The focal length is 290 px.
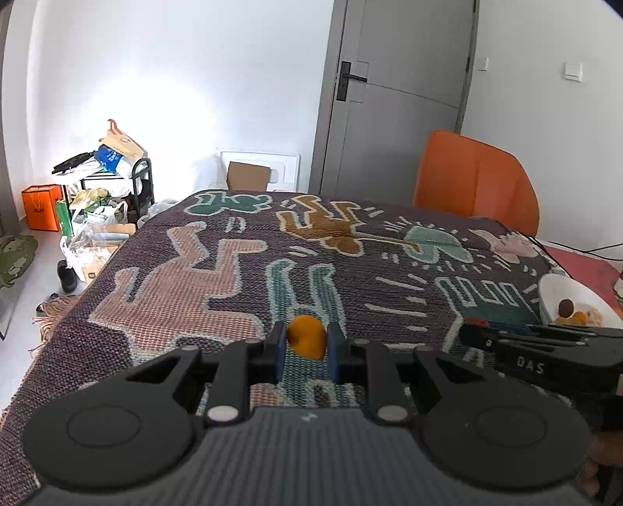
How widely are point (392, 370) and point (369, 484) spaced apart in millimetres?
44

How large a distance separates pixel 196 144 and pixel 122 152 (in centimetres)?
46.1

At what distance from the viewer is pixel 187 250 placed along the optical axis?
313 millimetres

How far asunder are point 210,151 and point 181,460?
5.747 ft

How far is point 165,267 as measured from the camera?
279mm

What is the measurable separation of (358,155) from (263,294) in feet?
5.04

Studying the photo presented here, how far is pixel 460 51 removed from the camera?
48.67 inches

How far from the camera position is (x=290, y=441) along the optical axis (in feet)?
0.17

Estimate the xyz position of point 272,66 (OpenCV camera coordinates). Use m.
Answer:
(-0.196, -1.056, 1.317)

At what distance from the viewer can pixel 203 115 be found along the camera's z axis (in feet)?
4.73

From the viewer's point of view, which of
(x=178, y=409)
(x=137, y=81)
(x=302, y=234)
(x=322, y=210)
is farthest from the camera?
(x=137, y=81)

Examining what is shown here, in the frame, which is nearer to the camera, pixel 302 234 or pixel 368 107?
pixel 302 234

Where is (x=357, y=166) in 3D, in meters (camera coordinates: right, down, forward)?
(0.294, -0.560, 1.650)

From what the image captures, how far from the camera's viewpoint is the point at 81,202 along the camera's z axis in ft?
4.39

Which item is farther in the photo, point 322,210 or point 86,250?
point 86,250

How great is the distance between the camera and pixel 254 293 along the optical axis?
0.862ft

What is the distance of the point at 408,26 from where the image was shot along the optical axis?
117.6 centimetres

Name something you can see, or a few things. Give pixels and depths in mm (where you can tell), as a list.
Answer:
- small orange fruit (307, 337): 133 mm
- orange box (41, 206)
- dark woven cloth (351, 265): 320 mm
- cluttered rack (104, 176): 1376 mm
- grey door (401, 97): 1425 mm
- plate (565, 288)
